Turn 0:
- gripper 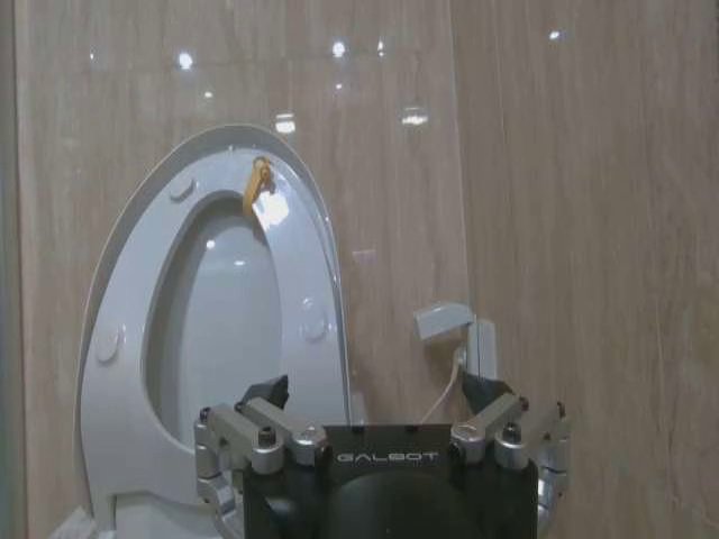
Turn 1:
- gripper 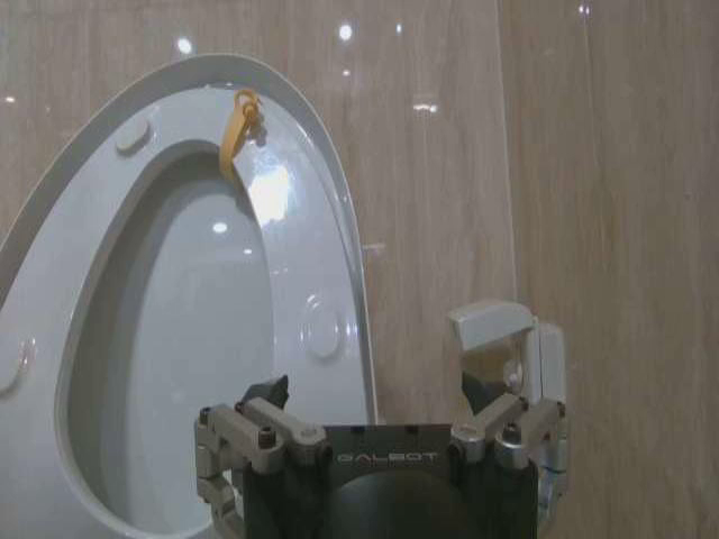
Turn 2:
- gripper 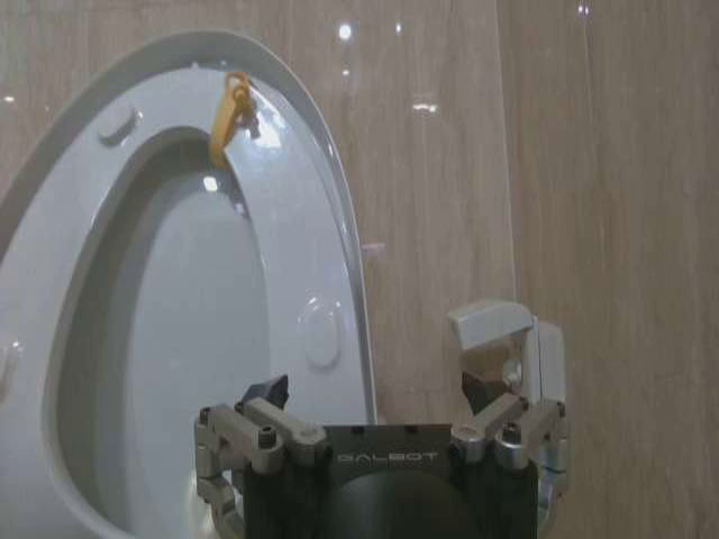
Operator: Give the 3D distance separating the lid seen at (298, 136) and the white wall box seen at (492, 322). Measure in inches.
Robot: 14.7in.
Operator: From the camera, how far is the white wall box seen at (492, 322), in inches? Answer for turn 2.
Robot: 22.7in.
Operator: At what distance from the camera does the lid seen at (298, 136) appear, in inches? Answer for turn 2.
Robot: 15.1in.
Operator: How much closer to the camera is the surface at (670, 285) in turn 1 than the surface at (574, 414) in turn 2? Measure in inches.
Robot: 6.9in.
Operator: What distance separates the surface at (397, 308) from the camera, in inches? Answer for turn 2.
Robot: 24.8in.
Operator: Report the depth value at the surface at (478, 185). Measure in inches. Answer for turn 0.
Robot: 32.7in.
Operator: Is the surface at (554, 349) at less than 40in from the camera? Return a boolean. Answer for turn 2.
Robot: True
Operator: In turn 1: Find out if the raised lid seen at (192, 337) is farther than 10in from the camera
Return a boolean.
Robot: True
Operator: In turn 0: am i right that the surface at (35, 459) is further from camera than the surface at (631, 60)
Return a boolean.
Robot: True
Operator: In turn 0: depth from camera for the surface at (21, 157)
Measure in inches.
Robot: 33.8in.
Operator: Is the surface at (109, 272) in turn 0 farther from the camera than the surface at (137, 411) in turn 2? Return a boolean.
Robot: True
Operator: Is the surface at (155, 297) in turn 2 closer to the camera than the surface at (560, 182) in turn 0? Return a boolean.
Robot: True
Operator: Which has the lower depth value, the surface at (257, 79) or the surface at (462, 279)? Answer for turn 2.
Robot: The surface at (257, 79).
